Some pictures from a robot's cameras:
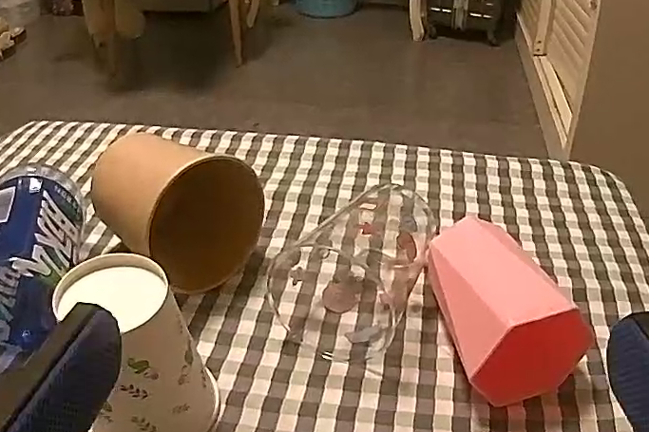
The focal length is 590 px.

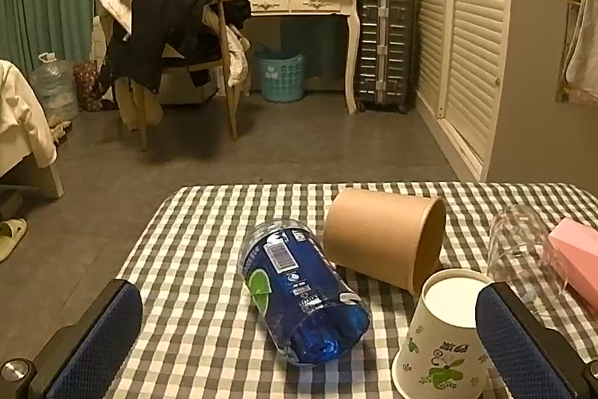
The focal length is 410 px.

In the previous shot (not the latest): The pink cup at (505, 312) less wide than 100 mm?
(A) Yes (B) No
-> (A) Yes
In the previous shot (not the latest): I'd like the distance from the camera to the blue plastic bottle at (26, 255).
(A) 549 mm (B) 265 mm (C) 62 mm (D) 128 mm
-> (B) 265 mm
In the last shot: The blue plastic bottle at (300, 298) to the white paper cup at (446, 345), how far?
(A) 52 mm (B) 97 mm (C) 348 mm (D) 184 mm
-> (B) 97 mm
